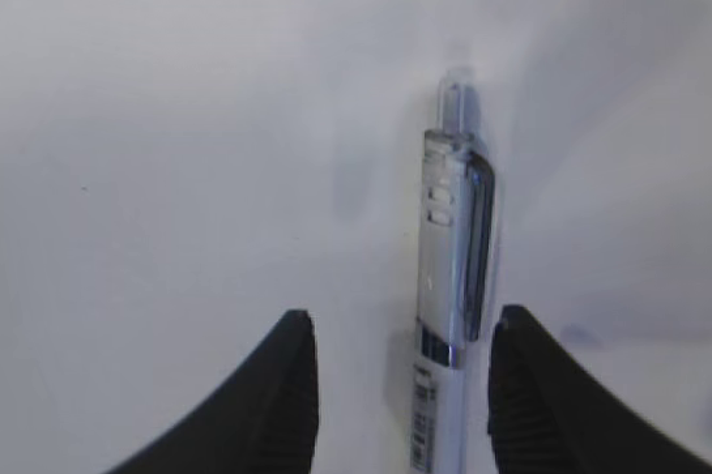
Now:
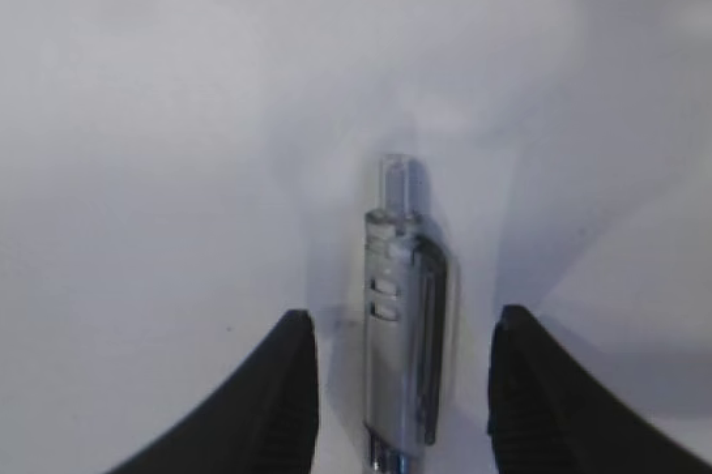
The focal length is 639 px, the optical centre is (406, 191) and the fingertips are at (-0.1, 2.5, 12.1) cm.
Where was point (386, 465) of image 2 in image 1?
[436, 354]
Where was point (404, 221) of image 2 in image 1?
[459, 137]
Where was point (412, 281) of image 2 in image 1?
[464, 191]
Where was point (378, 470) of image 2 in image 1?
[429, 359]
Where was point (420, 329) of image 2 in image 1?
[467, 239]
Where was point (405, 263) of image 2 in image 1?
[460, 174]
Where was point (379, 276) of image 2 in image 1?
[436, 185]
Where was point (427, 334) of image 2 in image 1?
[475, 241]
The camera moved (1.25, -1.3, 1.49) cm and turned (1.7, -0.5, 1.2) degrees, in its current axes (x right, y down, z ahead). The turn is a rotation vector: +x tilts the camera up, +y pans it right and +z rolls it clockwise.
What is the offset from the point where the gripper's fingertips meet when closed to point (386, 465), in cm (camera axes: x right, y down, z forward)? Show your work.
Same point in image 1: (436, 354)
Lens distortion: small
Without the rotation = (436, 354) rotated by (-1.7, 0.5, -1.2) degrees = (445, 374)
Parallax in y = 374 - 465 = -91 px
Pixels from centre = 374 - 191 = 183 px
Depth = (focal length * move down - pixels from centre * move ahead) / parallax = (639 * (-1.3) - 183 * 1.49) / (-91) = (-830.7 - 272.67) / (-91) = -1103.37 / (-91) = 12.1 cm
Right of the camera = (x - centre x) * depth / focal length = (386 - 406) * 12.1 / 639 = -0.4 cm
Down from the camera = (y - centre y) * depth / focal length = (465 - 191) * 12.1 / 639 = 5.2 cm
Offset = (right, down, depth) - fingertips = (-0.4, 5.2, 12.1) - (-0.1, 2.5, 12.1) = (-0.3, 2.7, 0.0) cm
Between the fingers? no
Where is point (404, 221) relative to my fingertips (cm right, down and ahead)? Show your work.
Same point in image 1: (459, 137)
Lens distortion: small
Without the rotation = (459, 137) rotated by (-1.7, 0.5, -1.2) degrees = (464, 155)
Parallax in y = 155 - 221 = -66 px
Pixels from centre = 155 - 191 = -36 px
Depth = (focal length * move down - pixels from centre * move ahead) / parallax = (639 * (-1.3) - (-36) * 1.49) / (-66) = (-830.7 - (-53.64)) / (-66) = -777.06 / (-66) = 11.8 cm
Right of the camera = (x - centre x) * depth / focal length = (404 - 406) * 11.8 / 639 = 0.0 cm
Down from the camera = (y - centre y) * depth / focal length = (221 - 191) * 11.8 / 639 = 0.6 cm
Offset = (right, down, depth) - fingertips = (0.0, 0.6, 11.8) - (-0.1, 2.5, 12.1) = (0.1, -1.9, -0.3) cm
Between the fingers? no
